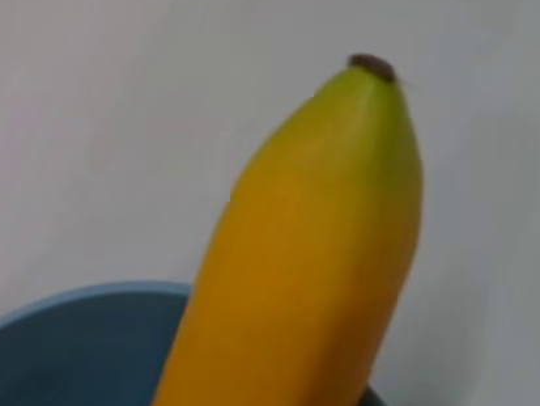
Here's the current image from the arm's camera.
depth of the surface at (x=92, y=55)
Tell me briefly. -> Maybe 13.7 inches.
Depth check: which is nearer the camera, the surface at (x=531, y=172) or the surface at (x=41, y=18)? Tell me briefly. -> The surface at (x=531, y=172).
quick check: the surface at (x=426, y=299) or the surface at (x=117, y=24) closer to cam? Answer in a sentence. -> Pretty sure it's the surface at (x=426, y=299).
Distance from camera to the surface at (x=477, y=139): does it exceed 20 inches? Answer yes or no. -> No
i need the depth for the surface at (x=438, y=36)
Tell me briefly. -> Somewhere near 12.1 inches.
